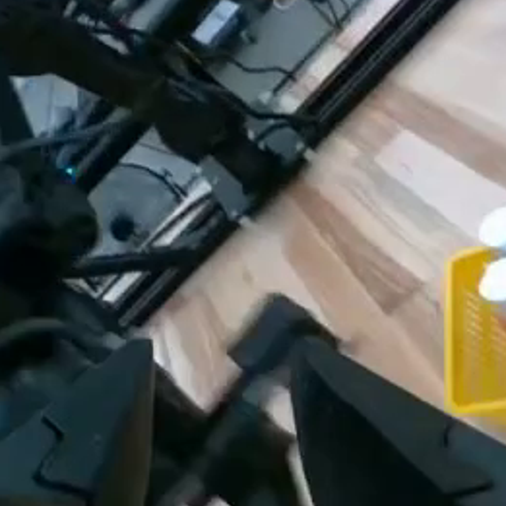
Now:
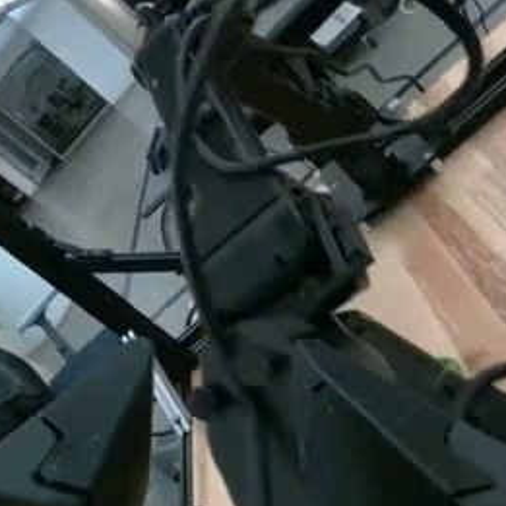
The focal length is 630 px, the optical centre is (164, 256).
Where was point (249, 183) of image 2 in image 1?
moved
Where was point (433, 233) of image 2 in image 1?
[309, 222]
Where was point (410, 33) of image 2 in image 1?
[284, 28]
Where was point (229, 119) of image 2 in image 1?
moved
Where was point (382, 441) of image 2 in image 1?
on the gripper
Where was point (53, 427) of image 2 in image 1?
on the gripper
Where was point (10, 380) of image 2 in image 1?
out of view
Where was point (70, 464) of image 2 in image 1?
on the gripper
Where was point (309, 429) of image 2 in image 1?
on the gripper
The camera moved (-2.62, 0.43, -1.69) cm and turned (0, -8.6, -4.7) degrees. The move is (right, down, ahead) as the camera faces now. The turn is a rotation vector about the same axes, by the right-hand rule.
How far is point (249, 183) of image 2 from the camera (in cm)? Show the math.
In image 1: it moved, so can't triangulate
Depth ≈ 31.8 cm
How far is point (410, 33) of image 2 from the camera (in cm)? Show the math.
In image 1: (284, 28)
Lens distortion: small
With the camera's turn undone = (284, 28) rotated by (0, 8.6, 4.7) degrees = (405, 33)
Shift in x = 405 - 410 = -5 px, too small to triangulate
Depth ≈ 320.7 cm
